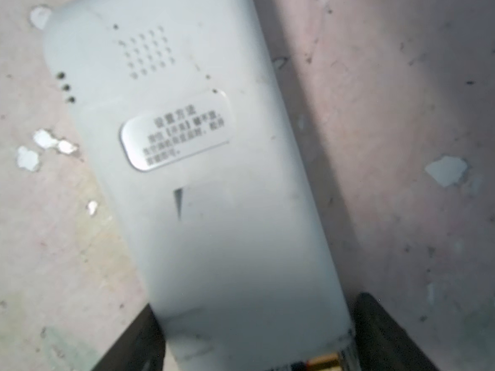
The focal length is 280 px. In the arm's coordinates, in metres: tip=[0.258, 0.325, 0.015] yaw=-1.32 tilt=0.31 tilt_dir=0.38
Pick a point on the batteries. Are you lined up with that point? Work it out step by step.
Batteries: pixel (324, 367)
Going straight down, the gripper lands at: (253, 312)
Error right in the image ≈ 0.020 m
Error up in the image ≈ -0.005 m
Image right, in the arm's axes = (cos(yaw), sin(yaw)) = (cos(-1.32), sin(-1.32)) = (0.248, -0.969)
Image up, in the arm's axes = (-sin(yaw), cos(yaw)) = (0.969, 0.248)
Move = error right * image right + error up * image up = 0.020 * (0.248, -0.969) + (-0.005) * (0.969, 0.248) = (0.000, -0.021) m
New position = tip + move = (0.258, 0.325) + (0.000, -0.021) = (0.258, 0.304) m
Distance to move = sqrt(0.000^2 + (-0.021)^2) = 0.021 m
Lined up (within 0.02 m)? 0.021 >= 0.02, so no
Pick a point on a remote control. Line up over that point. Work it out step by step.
Remote control: pixel (195, 146)
Going straight down, the gripper lands at: (253, 312)
Error right in the image ≈ -0.013 m
Error up in the image ≈ 0.054 m
Image right, in the arm's axes = (cos(yaw), sin(yaw)) = (cos(-1.32), sin(-1.32)) = (0.248, -0.969)
Image up, in the arm's axes = (-sin(yaw), cos(yaw)) = (0.969, 0.248)
Move = error right * image right + error up * image up = -0.013 * (0.248, -0.969) + 0.054 * (0.969, 0.248) = (0.049, 0.026) m
New position = tip + move = (0.258, 0.325) + (0.049, 0.026) = (0.307, 0.351) m
Distance to move = sqrt(0.049^2 + 0.026^2) = 0.055 m
Already lined up (within 0.02 m)? 0.055 >= 0.02, so no
